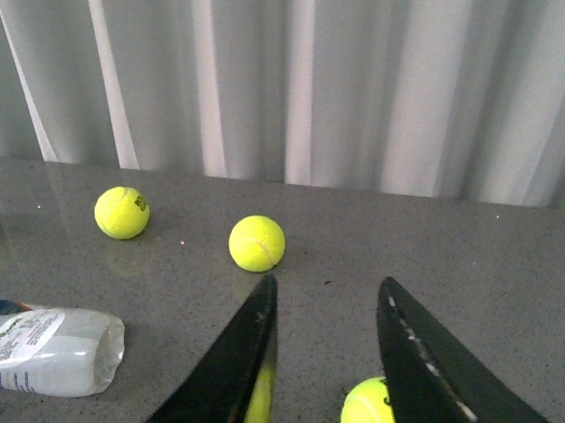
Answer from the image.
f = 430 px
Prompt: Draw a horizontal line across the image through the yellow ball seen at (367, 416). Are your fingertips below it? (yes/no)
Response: no

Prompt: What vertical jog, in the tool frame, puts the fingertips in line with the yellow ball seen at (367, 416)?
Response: 9.2 inches down

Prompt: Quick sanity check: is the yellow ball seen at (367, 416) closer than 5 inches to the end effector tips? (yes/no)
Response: no

